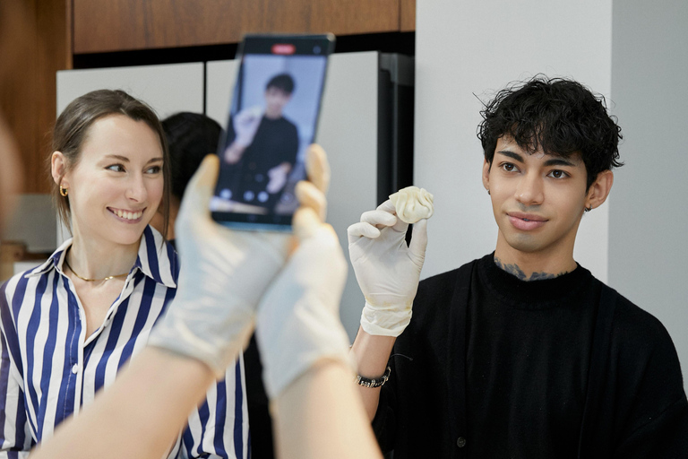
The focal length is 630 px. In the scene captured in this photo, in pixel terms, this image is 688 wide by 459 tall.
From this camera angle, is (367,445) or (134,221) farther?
(134,221)

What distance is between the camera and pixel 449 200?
188cm

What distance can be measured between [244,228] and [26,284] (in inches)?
41.4

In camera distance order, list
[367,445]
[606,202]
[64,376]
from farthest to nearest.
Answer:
[606,202] > [64,376] > [367,445]

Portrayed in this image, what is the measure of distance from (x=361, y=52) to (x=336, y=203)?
499 mm

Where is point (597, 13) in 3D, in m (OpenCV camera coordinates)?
(0.68, -0.58, 1.70)

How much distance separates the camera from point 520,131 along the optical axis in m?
1.26

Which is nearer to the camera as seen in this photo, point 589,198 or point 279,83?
point 279,83

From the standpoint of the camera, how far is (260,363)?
4.93ft

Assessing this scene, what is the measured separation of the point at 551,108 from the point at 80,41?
1802 millimetres

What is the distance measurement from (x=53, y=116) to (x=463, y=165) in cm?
161

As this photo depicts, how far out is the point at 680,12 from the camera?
1.71 m

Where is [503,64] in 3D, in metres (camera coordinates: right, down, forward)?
(0.46, -0.48, 1.82)

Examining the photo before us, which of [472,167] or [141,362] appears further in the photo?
[472,167]

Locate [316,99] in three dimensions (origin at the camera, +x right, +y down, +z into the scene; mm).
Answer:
(-22, -105, 511)

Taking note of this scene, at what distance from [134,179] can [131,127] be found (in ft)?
0.37

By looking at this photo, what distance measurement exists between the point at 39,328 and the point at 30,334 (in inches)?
0.9

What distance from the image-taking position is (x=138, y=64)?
94.7 inches

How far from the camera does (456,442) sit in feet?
4.01

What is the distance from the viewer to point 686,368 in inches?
68.4

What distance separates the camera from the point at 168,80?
207 centimetres

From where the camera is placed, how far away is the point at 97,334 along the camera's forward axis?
1253mm

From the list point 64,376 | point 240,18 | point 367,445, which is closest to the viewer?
point 367,445
